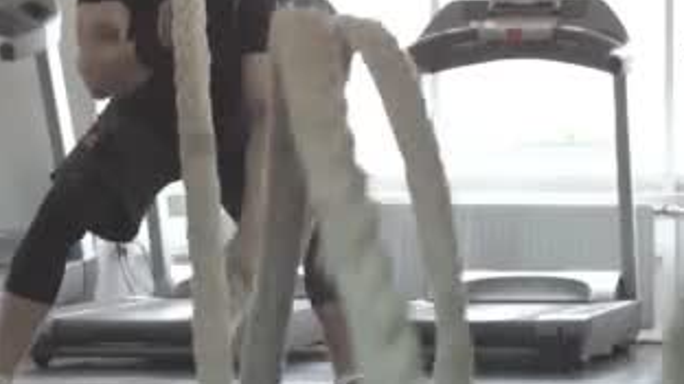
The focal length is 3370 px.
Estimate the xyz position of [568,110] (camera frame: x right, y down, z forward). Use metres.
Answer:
(1.14, -0.41, 17.00)

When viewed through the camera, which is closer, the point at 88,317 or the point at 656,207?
the point at 88,317

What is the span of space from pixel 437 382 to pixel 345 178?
0.17m

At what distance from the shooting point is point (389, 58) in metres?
2.82

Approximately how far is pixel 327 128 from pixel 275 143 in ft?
3.81

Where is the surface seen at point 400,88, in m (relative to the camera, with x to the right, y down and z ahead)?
(0.05, -0.08, 2.75)

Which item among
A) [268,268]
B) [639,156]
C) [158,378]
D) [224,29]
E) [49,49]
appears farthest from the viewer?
[639,156]

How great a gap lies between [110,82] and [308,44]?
12.5ft

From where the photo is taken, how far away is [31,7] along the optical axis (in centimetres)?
1206

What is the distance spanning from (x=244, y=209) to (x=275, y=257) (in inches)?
76.8

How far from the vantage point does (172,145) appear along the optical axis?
6853 mm

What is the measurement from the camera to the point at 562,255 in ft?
49.7

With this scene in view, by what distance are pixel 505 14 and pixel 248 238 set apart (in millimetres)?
6462

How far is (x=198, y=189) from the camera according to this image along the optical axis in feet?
14.7

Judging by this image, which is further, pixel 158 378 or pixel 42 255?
pixel 158 378

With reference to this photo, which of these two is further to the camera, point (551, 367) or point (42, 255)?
point (551, 367)

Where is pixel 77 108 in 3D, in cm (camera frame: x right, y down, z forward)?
(-111, -35, 1420)

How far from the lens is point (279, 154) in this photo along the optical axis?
3790 millimetres

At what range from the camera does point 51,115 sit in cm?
1254

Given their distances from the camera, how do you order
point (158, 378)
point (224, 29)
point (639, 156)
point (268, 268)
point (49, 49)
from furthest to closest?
1. point (639, 156)
2. point (49, 49)
3. point (158, 378)
4. point (224, 29)
5. point (268, 268)

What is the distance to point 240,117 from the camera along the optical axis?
678 cm

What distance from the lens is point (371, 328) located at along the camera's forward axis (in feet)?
7.25

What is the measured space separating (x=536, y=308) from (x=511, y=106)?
5.29 m
